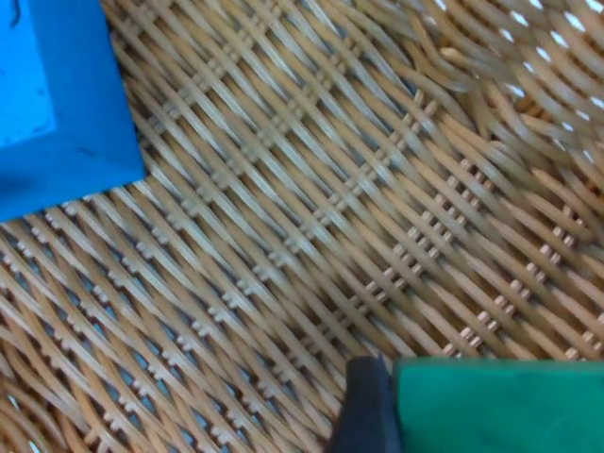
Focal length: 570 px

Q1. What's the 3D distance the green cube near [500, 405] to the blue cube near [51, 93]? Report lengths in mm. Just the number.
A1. 94

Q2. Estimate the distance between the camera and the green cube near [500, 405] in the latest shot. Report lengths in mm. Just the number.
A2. 92

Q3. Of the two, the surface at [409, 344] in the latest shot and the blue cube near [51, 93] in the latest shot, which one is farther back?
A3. surface at [409, 344] in the latest shot

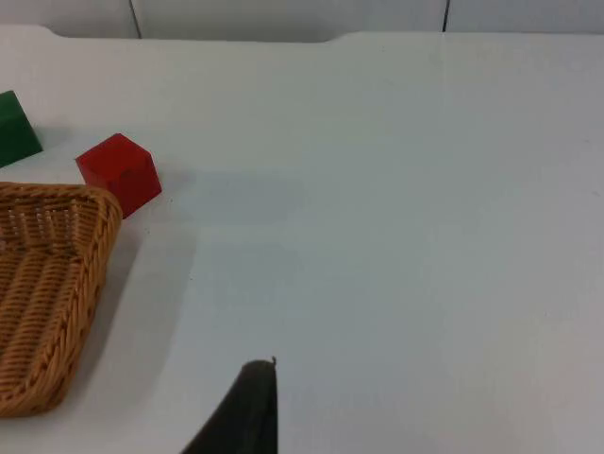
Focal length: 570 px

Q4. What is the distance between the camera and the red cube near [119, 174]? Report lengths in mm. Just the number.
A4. 507

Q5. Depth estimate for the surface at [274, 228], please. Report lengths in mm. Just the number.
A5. 521

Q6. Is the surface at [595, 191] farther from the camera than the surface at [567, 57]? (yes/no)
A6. no

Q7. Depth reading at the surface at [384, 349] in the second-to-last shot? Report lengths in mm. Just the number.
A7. 145

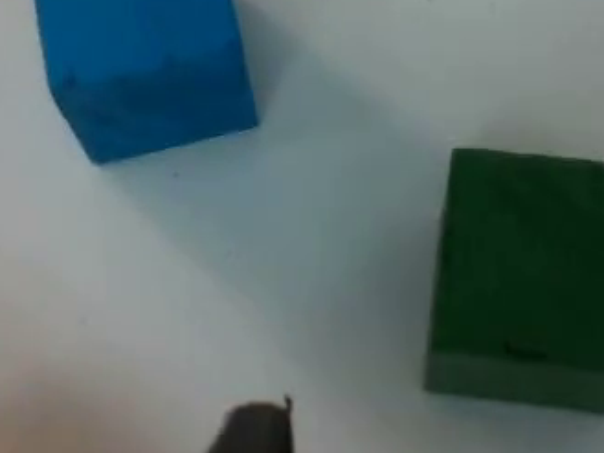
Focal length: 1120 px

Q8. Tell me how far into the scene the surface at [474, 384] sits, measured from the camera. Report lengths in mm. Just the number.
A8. 270

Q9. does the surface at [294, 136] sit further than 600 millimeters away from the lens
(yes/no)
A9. no

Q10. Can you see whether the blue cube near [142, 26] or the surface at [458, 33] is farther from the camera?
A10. surface at [458, 33]

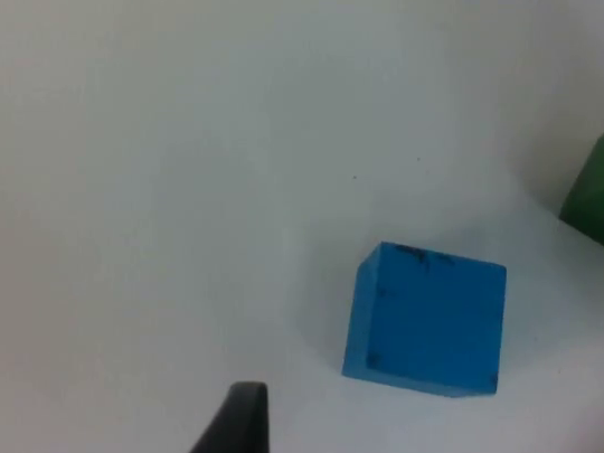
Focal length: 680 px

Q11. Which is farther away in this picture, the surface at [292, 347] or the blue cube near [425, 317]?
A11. surface at [292, 347]

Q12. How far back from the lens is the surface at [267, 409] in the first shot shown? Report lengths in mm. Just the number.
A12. 147

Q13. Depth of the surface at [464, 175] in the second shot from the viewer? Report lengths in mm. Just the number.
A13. 554

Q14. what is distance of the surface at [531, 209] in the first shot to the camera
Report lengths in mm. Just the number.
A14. 143

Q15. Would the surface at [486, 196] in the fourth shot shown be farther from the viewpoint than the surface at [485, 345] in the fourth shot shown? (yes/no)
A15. yes

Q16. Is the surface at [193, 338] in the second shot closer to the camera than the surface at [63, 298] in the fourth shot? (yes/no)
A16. no

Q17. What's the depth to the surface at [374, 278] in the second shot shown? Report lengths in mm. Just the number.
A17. 479

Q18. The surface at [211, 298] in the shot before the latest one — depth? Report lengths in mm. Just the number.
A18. 298

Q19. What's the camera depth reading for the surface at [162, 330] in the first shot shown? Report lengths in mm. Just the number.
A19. 152

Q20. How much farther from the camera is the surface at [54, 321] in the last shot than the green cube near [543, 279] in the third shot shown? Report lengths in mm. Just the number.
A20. 45

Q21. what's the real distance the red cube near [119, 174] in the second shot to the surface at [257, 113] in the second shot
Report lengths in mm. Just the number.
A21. 187

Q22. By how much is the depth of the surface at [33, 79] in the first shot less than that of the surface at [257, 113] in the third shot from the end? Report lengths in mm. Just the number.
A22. 530

